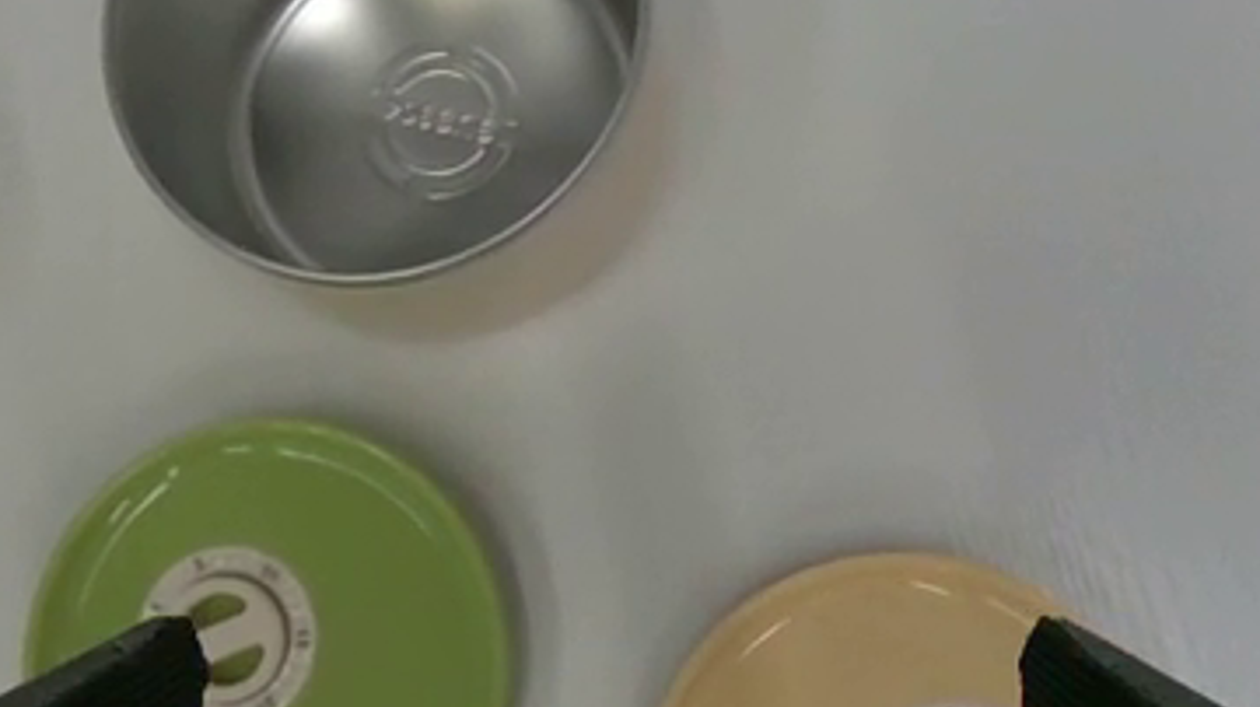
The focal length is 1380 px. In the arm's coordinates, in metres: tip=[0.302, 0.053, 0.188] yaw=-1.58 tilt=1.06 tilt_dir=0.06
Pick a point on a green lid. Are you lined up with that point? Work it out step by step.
Green lid: at (267, 663)
Where the gripper would land, going straight down: (690, 676)
Gap right in the image ≈ -0.098 m
Gap up in the image ≈ 0.002 m
Image right, in the arm's axes = (cos(yaw), sin(yaw)) = (cos(-1.58), sin(-1.58)) = (-0.009, -1.000)
Image up, in the arm's axes = (-sin(yaw), cos(yaw)) = (1.000, -0.009)
Move = gap right × image right + gap up × image up = -0.098 × (-0.009, -1.000) + 0.002 × (1.000, -0.009) = (0.003, 0.098) m
Goal = tip + move = (0.302, 0.053) + (0.003, 0.098) = (0.305, 0.151) m
Length of the move = √(0.003² + 0.098²) = 0.098 m
Lined up (within 0.02 m)? 0.098 ≥ 0.02, so no
